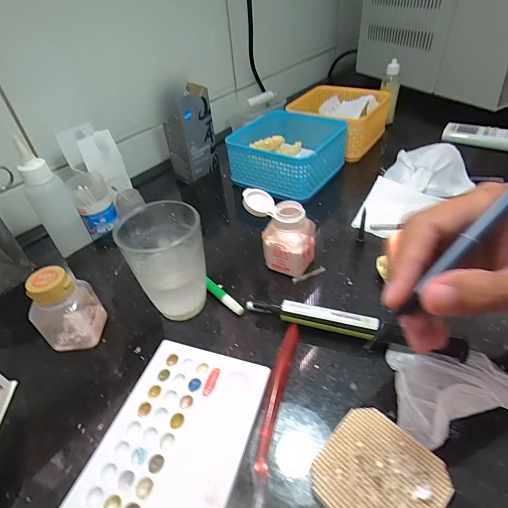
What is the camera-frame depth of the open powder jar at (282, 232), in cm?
33.8
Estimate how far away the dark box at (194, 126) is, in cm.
50.5
